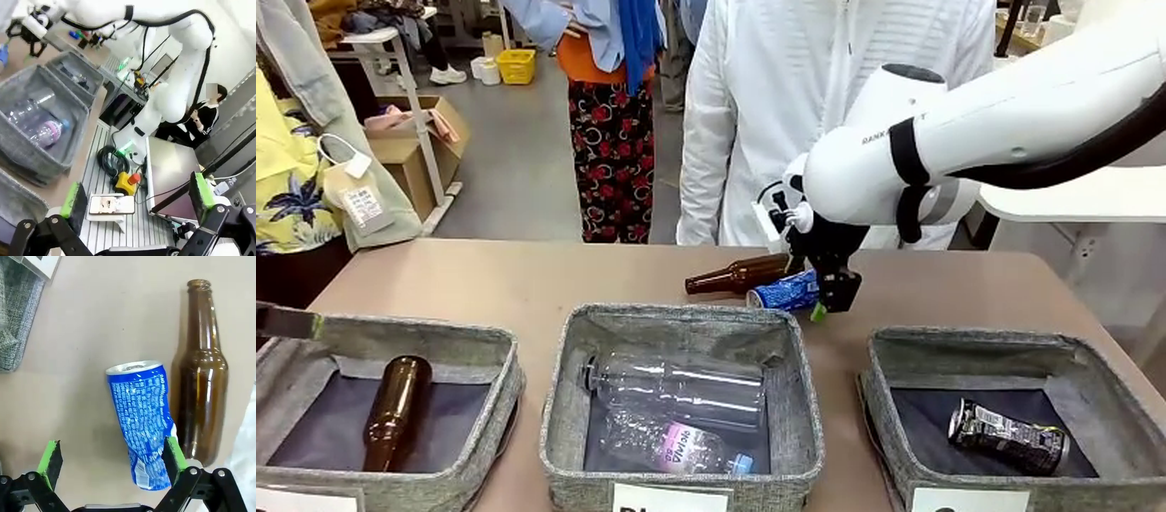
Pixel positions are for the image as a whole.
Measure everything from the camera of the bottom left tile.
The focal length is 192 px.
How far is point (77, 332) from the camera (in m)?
0.18
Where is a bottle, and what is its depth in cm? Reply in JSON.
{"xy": [198, 373], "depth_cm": 16.3}
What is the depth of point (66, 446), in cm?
20.0
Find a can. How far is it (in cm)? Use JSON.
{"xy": [142, 424], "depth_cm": 15.6}
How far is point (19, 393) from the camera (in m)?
0.18
